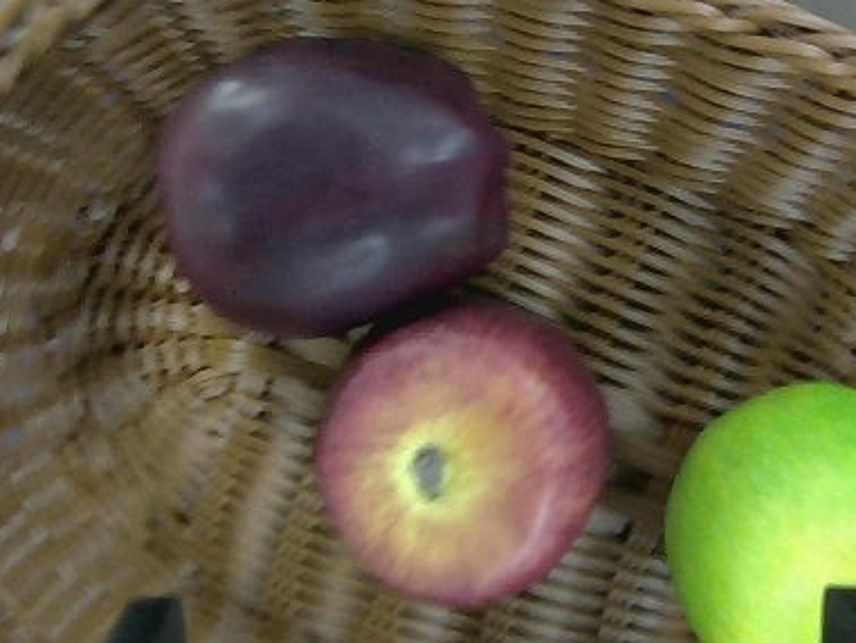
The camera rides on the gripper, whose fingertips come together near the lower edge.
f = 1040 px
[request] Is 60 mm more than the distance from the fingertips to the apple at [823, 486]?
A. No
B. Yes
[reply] A. No
